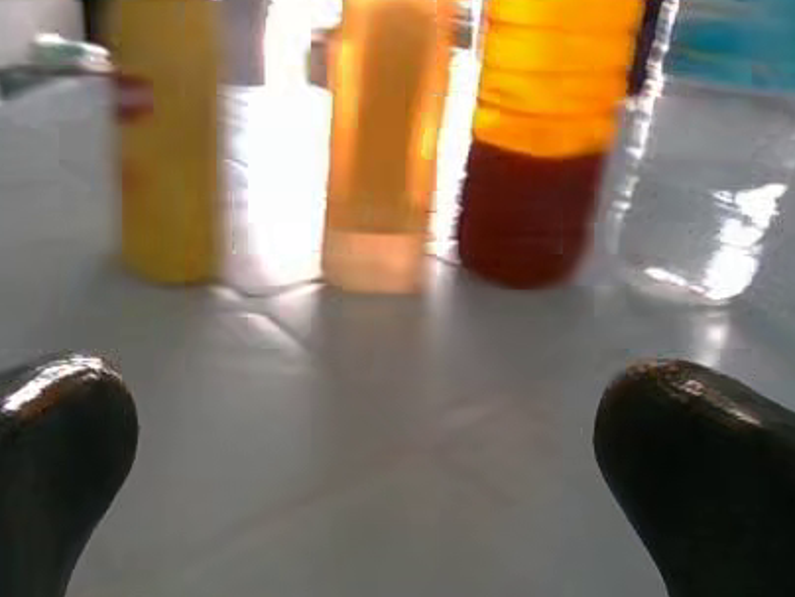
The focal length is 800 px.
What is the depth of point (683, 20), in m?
0.320
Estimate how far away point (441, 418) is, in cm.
25.4
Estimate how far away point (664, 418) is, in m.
0.087
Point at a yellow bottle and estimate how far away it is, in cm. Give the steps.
Location: (164, 12)
Edges: (119, 91), (218, 89)
Size in pixels = √((218 − 119)² + (91 − 89)²) = 99 px
Real size ≈ 3.9 cm
Depth = focal length × real size ÷ size in pixels = 800 × 3.9 ÷ 99 = 31.5 cm
